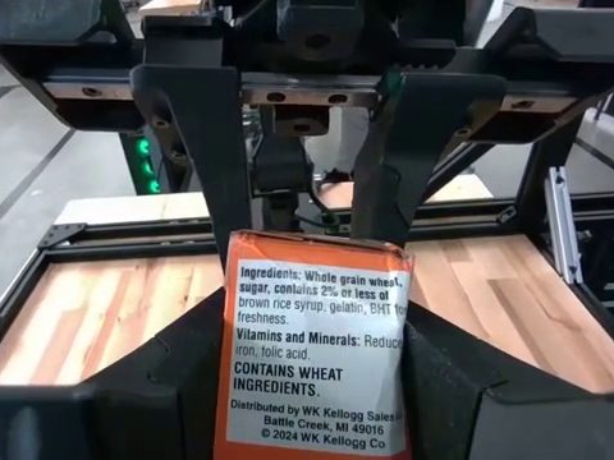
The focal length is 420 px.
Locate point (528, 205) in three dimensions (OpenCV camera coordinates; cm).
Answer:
(31.5, -3.5, 61.9)

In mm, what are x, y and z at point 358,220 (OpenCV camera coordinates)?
(16, -3, 133)

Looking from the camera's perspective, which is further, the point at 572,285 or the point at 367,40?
the point at 572,285

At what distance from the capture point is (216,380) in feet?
0.27

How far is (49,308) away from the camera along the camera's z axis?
538 mm

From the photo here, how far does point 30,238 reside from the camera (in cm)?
215.6

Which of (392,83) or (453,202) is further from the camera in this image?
(453,202)

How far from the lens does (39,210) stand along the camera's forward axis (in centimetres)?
239.2

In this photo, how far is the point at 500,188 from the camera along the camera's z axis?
7.654 ft

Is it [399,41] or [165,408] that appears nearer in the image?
[165,408]

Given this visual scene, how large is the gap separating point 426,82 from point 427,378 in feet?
0.24

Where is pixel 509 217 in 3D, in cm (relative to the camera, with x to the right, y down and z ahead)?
(29.7, -1.8, 63.8)

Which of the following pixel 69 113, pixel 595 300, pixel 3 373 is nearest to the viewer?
pixel 69 113

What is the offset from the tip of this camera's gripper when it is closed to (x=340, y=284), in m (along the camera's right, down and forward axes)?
(0.006, -0.009, -0.026)

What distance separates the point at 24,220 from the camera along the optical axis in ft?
7.60

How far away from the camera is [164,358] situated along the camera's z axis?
6.4cm

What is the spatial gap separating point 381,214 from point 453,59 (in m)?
0.06

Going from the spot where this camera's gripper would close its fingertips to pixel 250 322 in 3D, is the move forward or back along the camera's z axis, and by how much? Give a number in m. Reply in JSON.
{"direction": "back", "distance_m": 0.028}

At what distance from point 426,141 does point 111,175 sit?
297.4cm

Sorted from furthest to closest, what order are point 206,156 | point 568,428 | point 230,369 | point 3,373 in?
point 3,373 → point 206,156 → point 230,369 → point 568,428

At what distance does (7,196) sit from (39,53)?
3.10m

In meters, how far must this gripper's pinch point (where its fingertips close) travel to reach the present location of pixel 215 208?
0.04

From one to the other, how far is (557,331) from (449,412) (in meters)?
0.51

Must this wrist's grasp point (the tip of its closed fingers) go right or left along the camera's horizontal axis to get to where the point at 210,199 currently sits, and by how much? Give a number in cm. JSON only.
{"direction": "left", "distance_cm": 2.7}

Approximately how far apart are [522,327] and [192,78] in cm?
51.3

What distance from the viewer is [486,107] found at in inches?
4.63

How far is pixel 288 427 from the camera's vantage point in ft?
0.26
